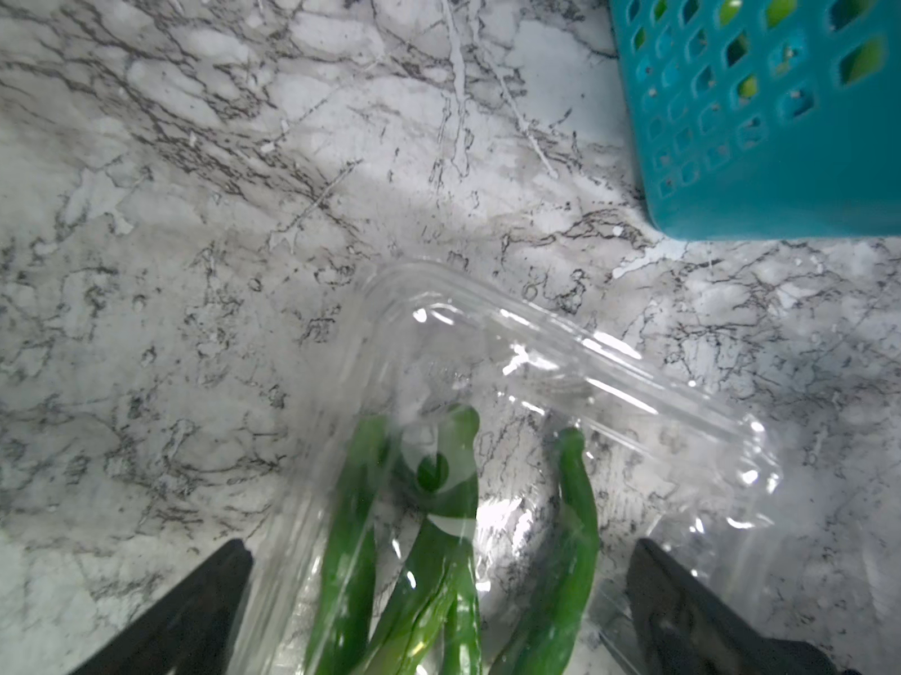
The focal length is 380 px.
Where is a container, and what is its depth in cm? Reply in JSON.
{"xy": [439, 343], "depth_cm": 14.5}
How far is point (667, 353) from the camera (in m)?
0.164
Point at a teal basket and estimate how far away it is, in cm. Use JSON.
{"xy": [796, 102], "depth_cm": 9.7}
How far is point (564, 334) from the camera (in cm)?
15.5
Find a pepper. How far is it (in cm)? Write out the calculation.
Pixel: (357, 540)
Endpoints: (327, 542), (375, 550)
Size in the image = √((375 - 327)² + (550 - 542)²) = 49 px
Real size ≈ 1.6 cm
Depth = focal length · real size / size in the image = 380 · 1.6 / 49 = 12.4 cm
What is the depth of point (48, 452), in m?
0.121
